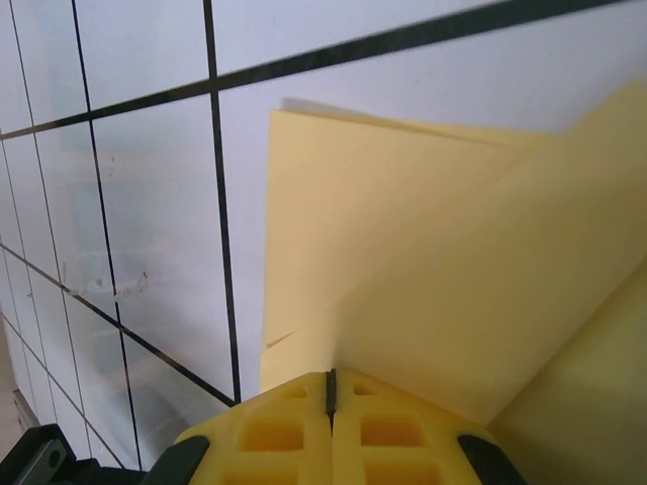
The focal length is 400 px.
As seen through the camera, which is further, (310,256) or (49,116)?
(49,116)

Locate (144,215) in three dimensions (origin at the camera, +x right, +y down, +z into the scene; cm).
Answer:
(-6.9, -1.2, 15.4)

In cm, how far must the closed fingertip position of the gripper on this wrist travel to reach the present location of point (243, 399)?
4.7

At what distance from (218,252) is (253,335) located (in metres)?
0.027

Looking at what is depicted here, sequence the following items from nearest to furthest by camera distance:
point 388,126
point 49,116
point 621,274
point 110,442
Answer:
point 621,274 < point 388,126 < point 49,116 < point 110,442

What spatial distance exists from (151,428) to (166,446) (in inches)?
0.60

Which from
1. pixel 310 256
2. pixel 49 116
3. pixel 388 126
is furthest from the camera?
pixel 49 116

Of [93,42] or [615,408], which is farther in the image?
[93,42]

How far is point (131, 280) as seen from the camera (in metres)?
0.174

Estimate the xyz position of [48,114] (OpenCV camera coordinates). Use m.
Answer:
(-0.151, -0.072, 0.217)

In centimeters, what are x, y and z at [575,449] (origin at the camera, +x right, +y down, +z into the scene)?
(3.9, 3.2, 6.2)

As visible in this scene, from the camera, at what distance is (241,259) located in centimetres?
11.4

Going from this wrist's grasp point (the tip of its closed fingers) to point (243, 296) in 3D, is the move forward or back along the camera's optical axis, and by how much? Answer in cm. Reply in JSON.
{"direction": "forward", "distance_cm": 2.4}

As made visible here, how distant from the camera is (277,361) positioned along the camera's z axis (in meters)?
0.111

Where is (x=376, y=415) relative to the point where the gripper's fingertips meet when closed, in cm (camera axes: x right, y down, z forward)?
(0.7, -0.5, -2.3)

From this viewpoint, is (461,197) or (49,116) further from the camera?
(49,116)

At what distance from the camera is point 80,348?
257 mm

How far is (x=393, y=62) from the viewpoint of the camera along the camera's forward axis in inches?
2.79

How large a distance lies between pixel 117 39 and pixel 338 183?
11.5 cm

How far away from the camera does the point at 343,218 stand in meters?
0.085

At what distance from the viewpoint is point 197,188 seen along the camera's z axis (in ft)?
0.405

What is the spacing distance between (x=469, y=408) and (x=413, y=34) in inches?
2.63

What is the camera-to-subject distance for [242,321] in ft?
0.393

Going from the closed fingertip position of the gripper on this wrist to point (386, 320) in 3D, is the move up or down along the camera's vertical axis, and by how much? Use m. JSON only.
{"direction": "up", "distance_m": 0.019}

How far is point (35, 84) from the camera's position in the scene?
0.221m

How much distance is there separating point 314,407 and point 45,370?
1.277ft

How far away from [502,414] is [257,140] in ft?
0.262
